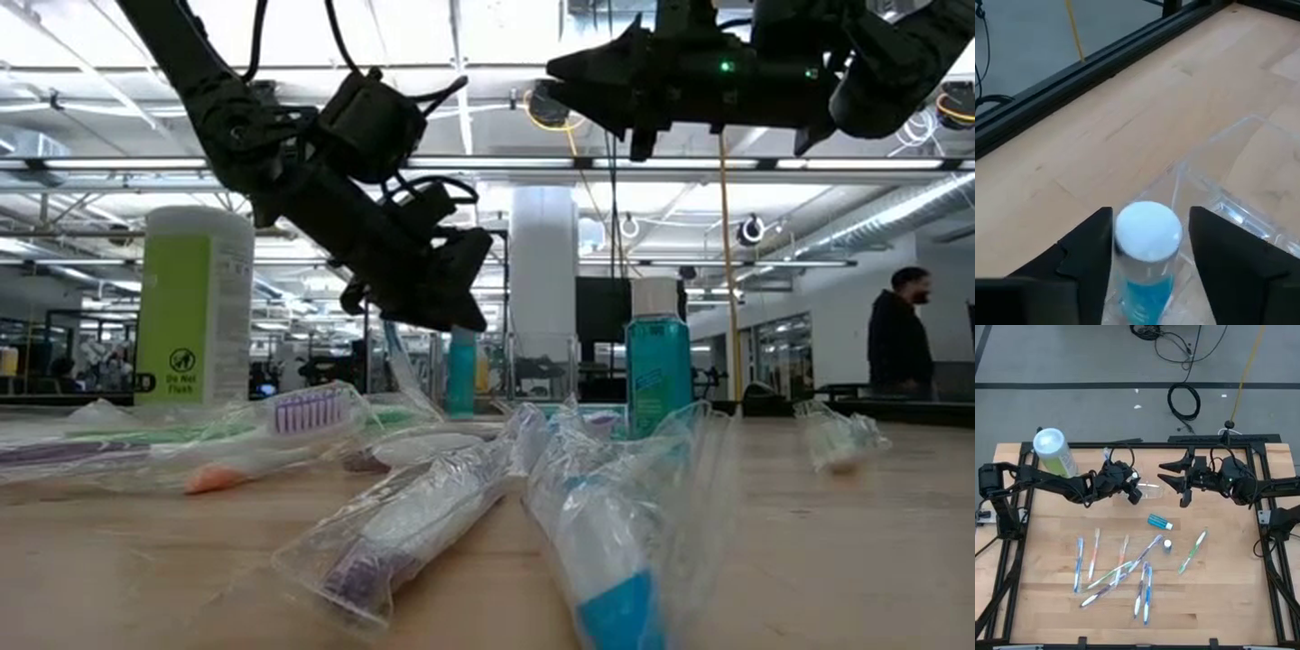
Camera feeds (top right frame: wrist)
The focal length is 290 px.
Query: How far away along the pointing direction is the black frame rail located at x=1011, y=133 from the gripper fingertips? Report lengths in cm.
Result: 15.3 centimeters
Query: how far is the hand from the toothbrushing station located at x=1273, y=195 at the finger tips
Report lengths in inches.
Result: 5.9 inches
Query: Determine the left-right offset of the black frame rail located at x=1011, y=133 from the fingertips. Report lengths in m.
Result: left: 0.108 meters
